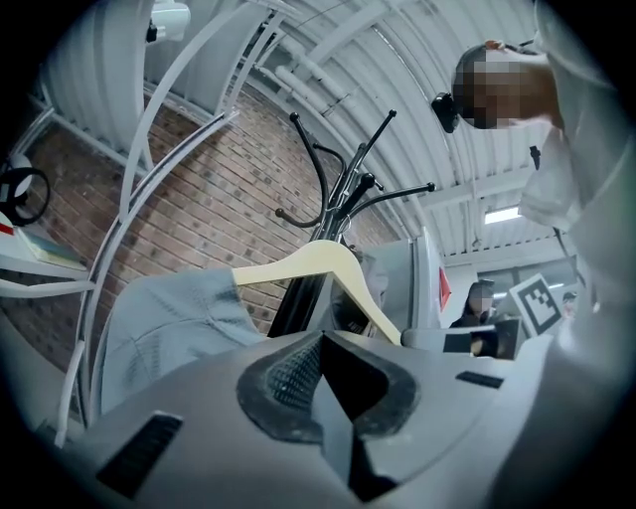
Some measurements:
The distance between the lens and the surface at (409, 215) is 1631 mm.
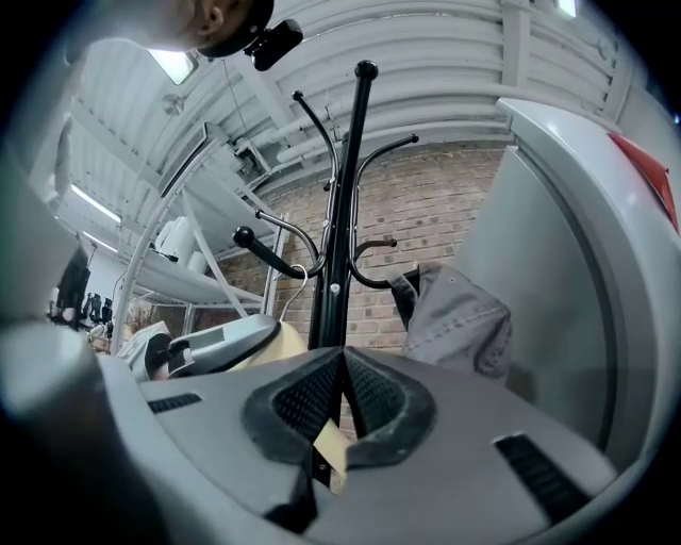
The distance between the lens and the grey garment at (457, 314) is 113 mm.
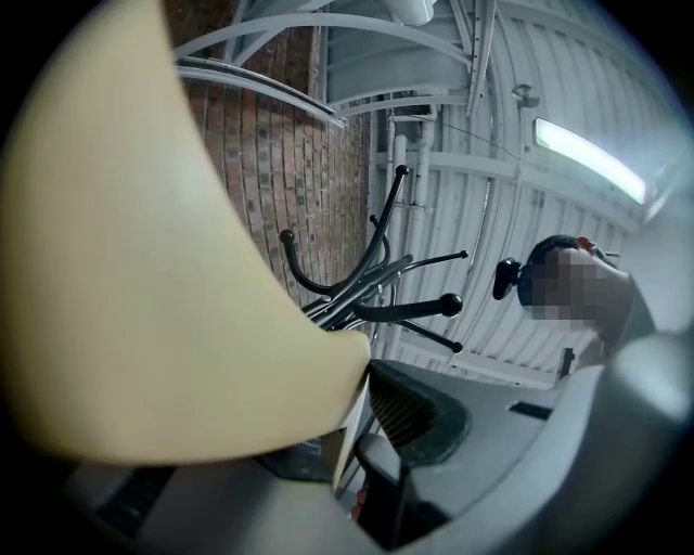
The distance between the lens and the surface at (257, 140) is 432 mm.
